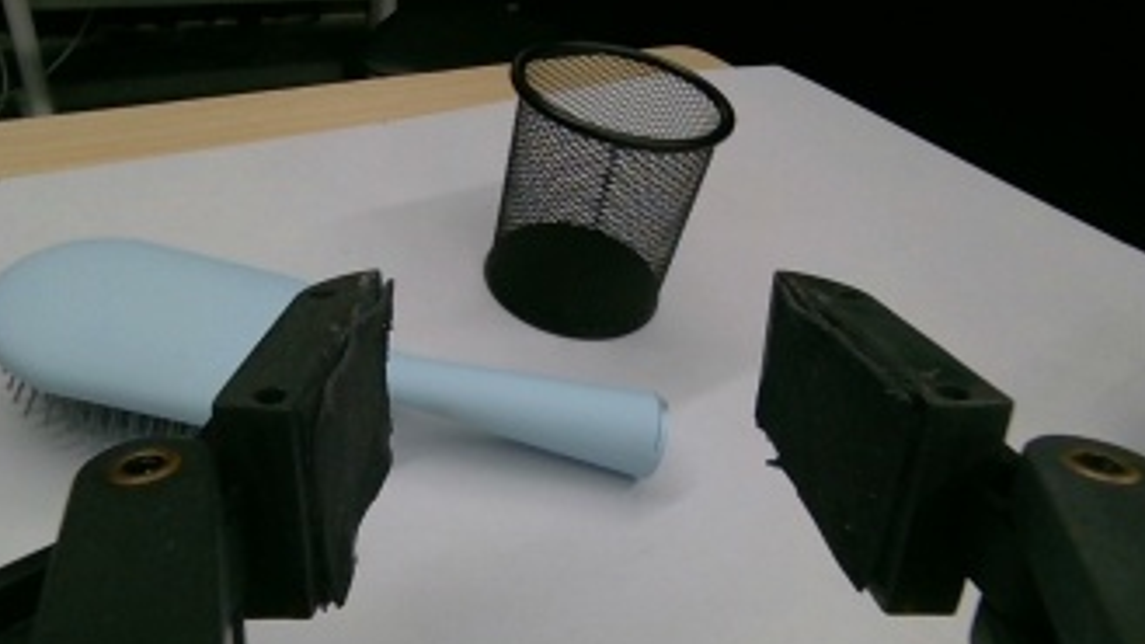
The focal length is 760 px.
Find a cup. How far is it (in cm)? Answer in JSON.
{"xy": [607, 231], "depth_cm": 29.5}
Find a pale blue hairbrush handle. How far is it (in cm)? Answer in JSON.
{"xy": [127, 322], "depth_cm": 23.0}
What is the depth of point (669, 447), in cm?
29.3
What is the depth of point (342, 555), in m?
0.084
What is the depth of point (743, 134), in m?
0.537
